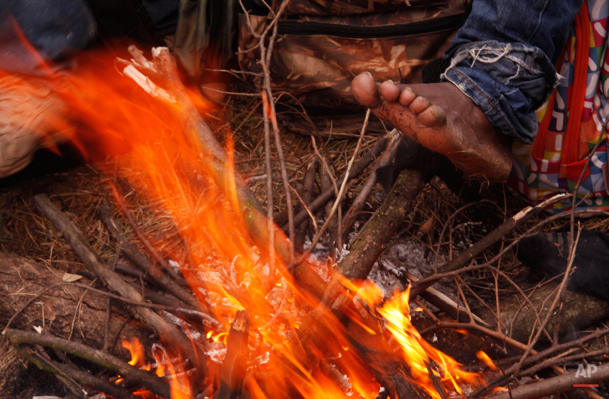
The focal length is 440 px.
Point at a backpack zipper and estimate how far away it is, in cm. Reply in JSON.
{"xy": [370, 31], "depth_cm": 71.0}
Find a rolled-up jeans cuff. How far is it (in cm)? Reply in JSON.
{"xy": [504, 83], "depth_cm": 54.5}
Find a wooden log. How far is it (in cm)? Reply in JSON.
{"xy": [119, 283], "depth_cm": 58.9}
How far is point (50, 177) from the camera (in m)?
0.76
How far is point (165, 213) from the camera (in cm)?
75.8
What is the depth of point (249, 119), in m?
0.89
